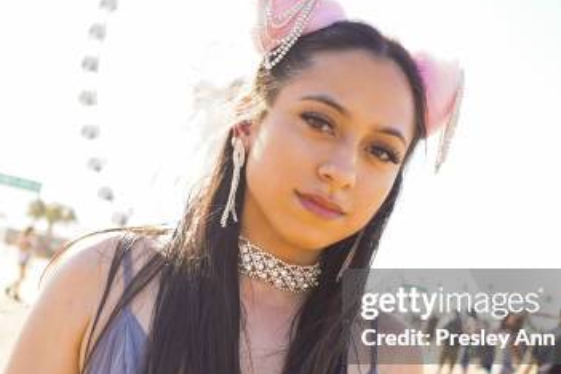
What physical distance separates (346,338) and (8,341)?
1164cm

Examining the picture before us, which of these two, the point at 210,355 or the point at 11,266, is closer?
the point at 210,355

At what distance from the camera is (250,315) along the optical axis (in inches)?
74.2

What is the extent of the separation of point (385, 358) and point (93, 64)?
10.5 metres

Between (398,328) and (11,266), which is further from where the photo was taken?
(11,266)

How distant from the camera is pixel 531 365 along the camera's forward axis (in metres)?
14.9

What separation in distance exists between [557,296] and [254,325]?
24.0 feet

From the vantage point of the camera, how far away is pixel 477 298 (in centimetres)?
454

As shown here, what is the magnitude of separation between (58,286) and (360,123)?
0.76m

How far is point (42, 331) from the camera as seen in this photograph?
1.60 m

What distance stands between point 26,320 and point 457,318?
13.4m

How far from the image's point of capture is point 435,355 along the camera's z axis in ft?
60.6

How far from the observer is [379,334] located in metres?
1.97

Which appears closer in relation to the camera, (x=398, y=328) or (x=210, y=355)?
(x=210, y=355)

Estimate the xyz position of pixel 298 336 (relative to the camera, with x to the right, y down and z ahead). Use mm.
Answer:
(44, 374, 1897)

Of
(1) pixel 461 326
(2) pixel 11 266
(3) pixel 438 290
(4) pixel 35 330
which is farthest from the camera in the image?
(2) pixel 11 266

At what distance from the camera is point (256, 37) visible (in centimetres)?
194

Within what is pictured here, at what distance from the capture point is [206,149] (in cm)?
212

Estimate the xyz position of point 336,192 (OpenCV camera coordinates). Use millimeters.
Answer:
(124, 13, 1694)

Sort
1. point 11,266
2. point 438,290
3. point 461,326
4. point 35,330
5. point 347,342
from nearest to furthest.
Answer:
point 35,330
point 347,342
point 438,290
point 461,326
point 11,266

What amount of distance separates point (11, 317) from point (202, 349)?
15.3 metres

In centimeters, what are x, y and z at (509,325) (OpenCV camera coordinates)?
(340, 206, 1139)

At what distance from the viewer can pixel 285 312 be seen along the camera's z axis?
6.40 ft
